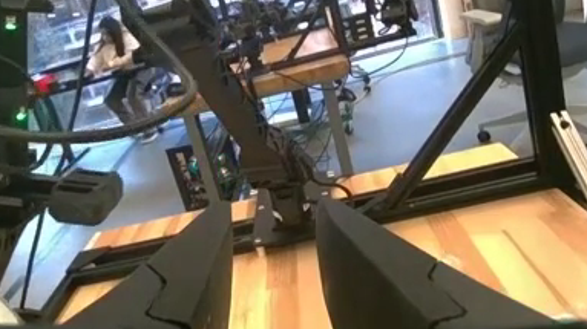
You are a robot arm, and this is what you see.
Depth comparison of the surface at column 291, row 97 and the surface at column 540, row 305: the farther is the surface at column 291, row 97.
Along the camera's viewing axis, the surface at column 489, row 55 is 0.658 meters out.
In this image, the surface at column 454, row 259 is behind the surface at column 66, row 185 by roughly 0.323 meters.
From the viewpoint of this photo, the surface at column 383, row 75 is 4.416 meters away.
Going straight from the surface at column 383, row 75 to the surface at column 489, row 55 covers 3.849 meters.
In the real scene, the surface at column 540, row 305 and the surface at column 291, row 97 are separated by 3.174 meters, point to point.
